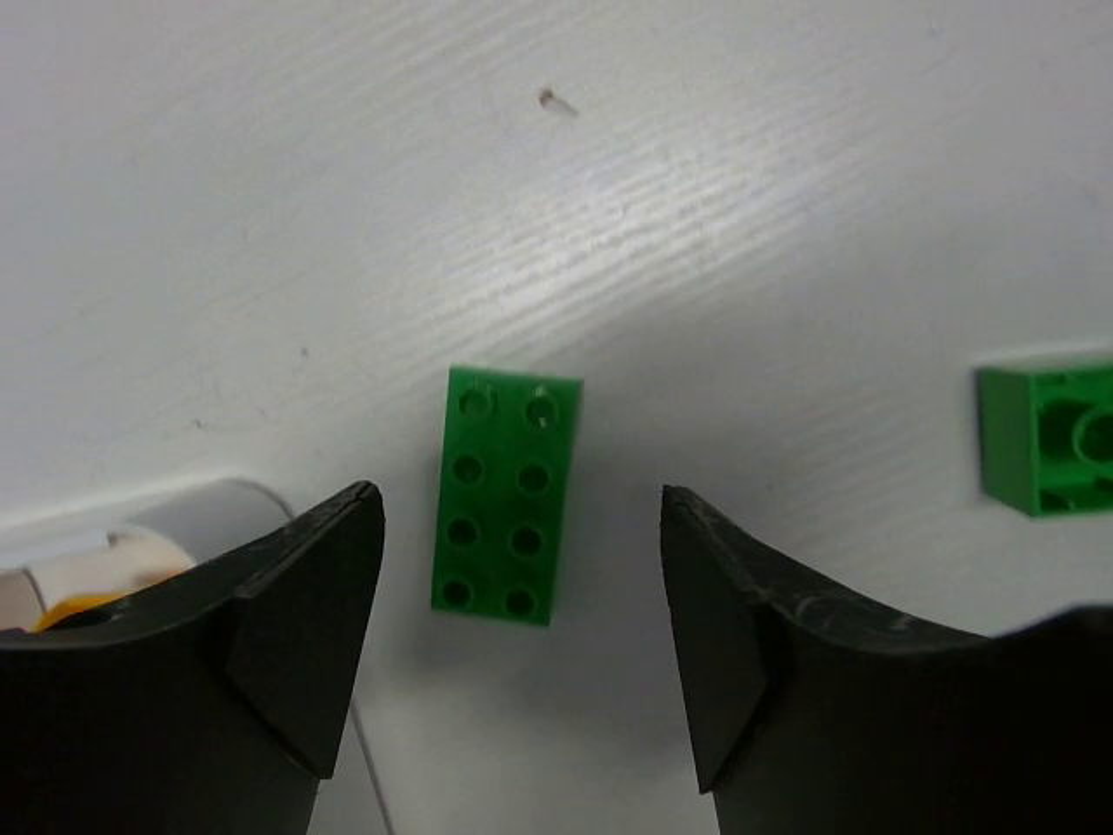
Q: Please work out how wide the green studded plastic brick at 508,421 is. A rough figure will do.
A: 3 cm
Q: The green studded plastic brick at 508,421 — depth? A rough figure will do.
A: 16 cm
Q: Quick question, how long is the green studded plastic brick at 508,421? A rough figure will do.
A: 6 cm
